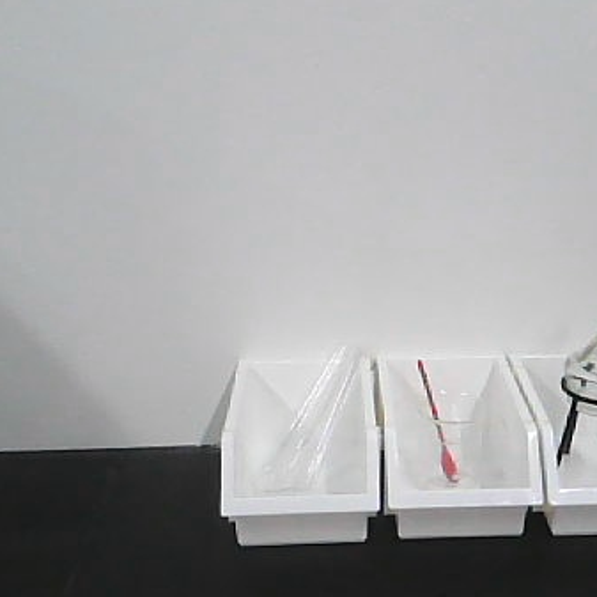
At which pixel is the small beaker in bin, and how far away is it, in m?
(459, 440), 0.998 m
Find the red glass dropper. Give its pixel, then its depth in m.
(449, 463), 0.988 m
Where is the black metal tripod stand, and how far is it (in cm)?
(571, 417), 105.0 cm
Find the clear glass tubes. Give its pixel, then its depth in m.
(294, 459), 1.011 m
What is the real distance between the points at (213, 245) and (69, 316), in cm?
18.9
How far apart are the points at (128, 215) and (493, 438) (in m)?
0.489
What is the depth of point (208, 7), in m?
0.875
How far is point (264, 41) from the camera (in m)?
0.887
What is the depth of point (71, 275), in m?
0.975
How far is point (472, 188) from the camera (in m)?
0.960
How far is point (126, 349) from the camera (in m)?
1.010
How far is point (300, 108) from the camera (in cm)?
91.7
